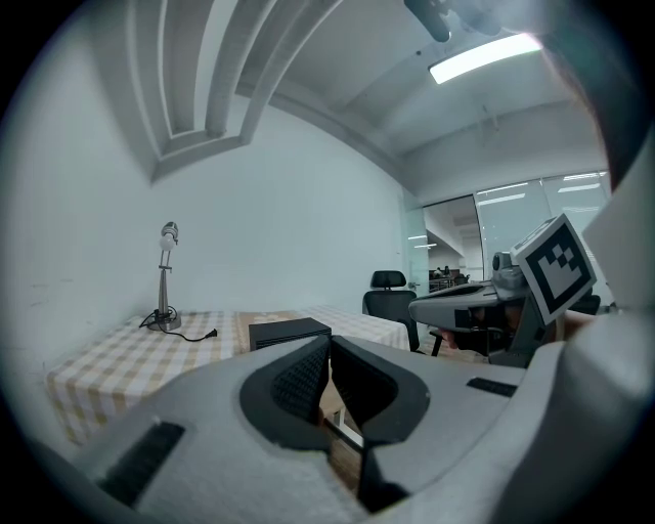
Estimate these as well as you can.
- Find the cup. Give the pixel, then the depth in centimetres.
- I'd need a view that shows the cup, and this one doesn't.
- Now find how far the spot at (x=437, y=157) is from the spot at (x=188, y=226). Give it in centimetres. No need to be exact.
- That's roughly 349 cm.
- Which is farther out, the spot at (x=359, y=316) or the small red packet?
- I can't answer that: there isn't a small red packet in the photo.
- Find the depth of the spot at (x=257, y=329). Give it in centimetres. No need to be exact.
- It's about 37 cm away.
